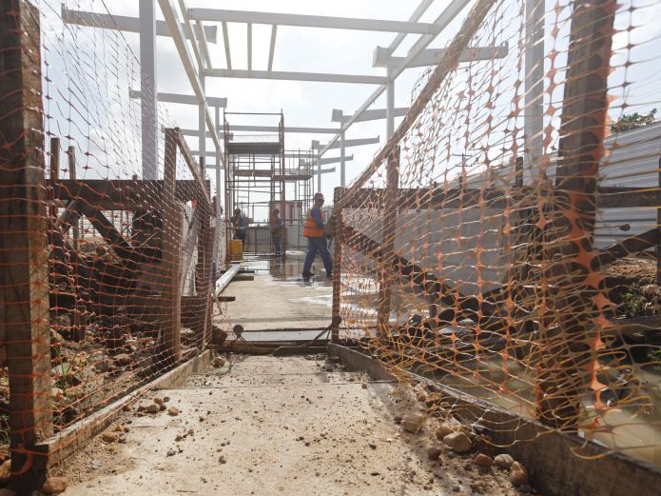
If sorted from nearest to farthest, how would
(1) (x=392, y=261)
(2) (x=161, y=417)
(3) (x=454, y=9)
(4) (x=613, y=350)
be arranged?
(4) (x=613, y=350) → (2) (x=161, y=417) → (1) (x=392, y=261) → (3) (x=454, y=9)

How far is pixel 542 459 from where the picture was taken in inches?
63.9

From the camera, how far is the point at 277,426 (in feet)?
6.95

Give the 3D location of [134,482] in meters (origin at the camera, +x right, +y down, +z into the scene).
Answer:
(-0.76, 0.91, 1.59)

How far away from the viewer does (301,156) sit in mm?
20916

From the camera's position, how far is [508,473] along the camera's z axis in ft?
5.54

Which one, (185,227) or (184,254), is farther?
(185,227)

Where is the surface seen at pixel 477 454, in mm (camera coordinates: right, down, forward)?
(616, 866, 1787)

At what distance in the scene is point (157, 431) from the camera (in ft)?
6.59

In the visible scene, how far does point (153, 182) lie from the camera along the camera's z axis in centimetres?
379

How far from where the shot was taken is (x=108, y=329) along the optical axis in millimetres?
3833

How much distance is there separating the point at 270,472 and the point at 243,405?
0.76m

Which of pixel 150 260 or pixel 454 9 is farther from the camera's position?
pixel 454 9

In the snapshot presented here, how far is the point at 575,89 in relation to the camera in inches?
58.0

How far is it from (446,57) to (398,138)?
837mm

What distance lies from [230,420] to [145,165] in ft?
15.3

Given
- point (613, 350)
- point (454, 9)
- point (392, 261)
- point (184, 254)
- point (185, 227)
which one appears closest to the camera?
point (613, 350)

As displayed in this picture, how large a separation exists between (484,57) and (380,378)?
7.47 feet

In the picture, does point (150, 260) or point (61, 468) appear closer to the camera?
point (61, 468)

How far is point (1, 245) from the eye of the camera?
1532 mm

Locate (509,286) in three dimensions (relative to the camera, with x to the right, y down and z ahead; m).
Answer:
(0.69, 0.15, 1.66)

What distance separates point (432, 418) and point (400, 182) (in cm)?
172

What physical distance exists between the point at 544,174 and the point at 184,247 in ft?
10.6
